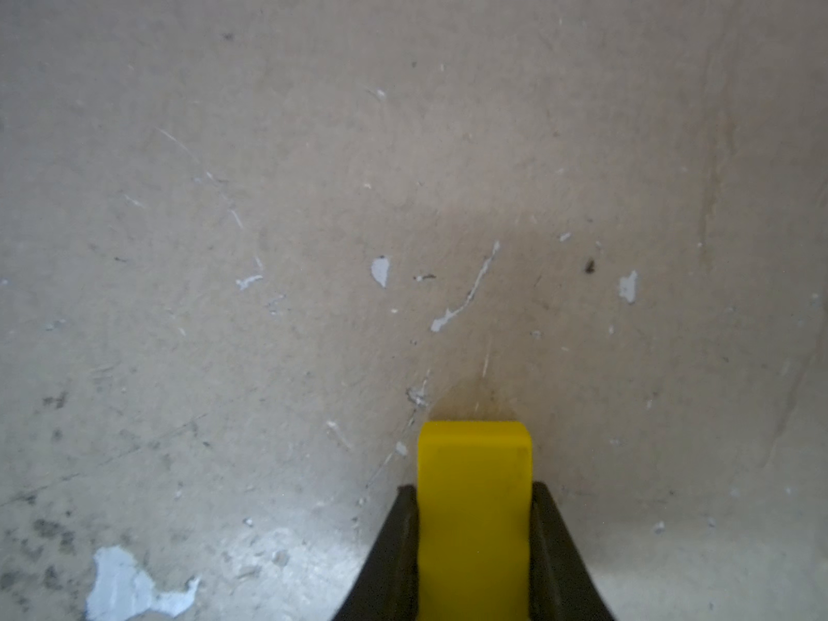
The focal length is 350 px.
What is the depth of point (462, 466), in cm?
8.3
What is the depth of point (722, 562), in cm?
10.4
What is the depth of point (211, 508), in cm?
9.9
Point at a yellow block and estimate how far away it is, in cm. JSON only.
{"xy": [475, 458], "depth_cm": 8.3}
